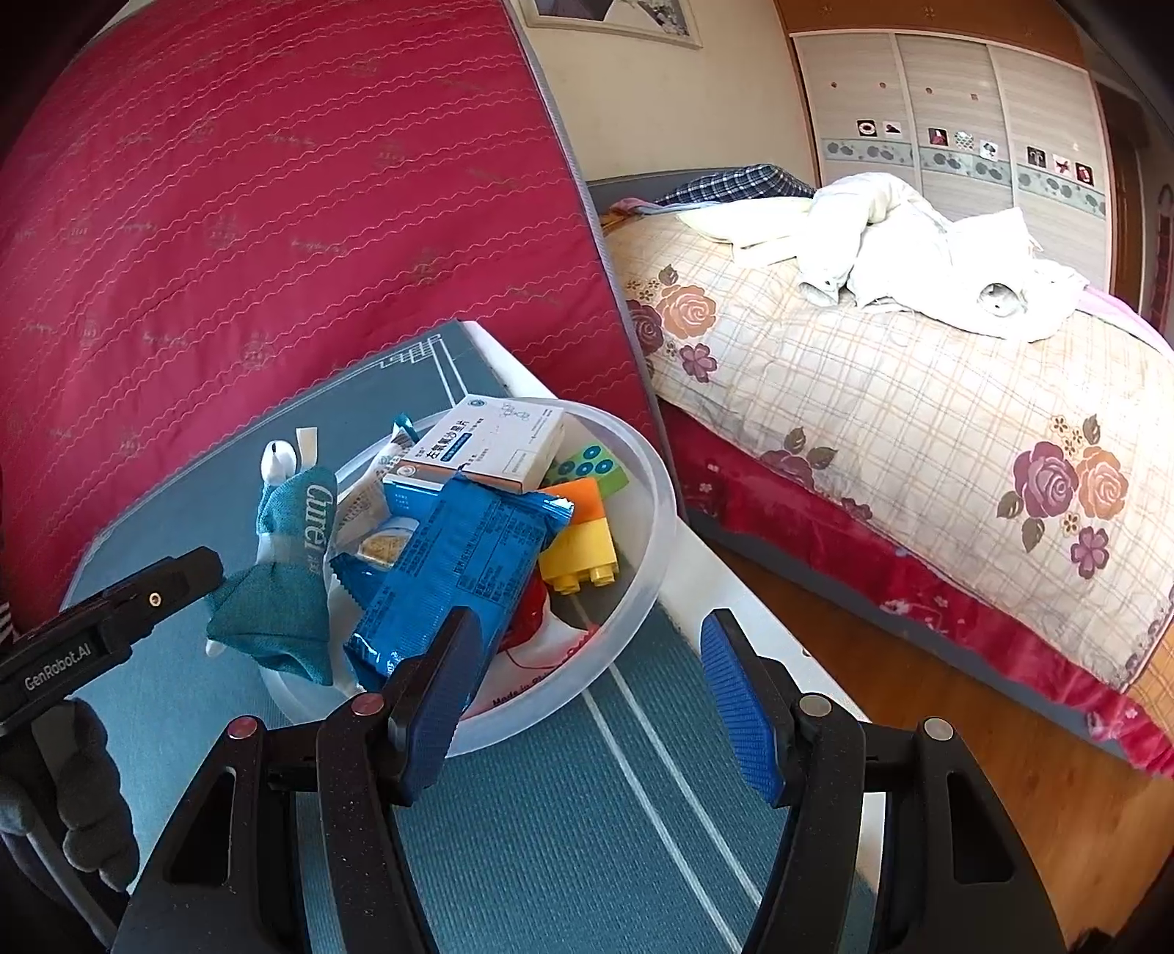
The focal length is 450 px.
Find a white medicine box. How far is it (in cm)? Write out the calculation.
Position in the image: (487, 439)
Opposite edges: (422, 436), (557, 450)
Apparent size = √((557 − 422)² + (450 − 436)²) = 136 px
Physical size ≈ 7.0 cm
Depth = focal length × physical size / apparent size = 450 × 7.0 / 136 = 23.2 cm
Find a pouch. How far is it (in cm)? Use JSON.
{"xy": [287, 587], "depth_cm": 15.4}
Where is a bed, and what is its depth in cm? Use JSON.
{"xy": [916, 410], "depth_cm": 60.1}
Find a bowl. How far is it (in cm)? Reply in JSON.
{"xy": [646, 587], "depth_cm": 16.0}
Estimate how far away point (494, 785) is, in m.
0.145
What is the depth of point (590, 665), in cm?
14.1
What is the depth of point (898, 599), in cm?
68.1
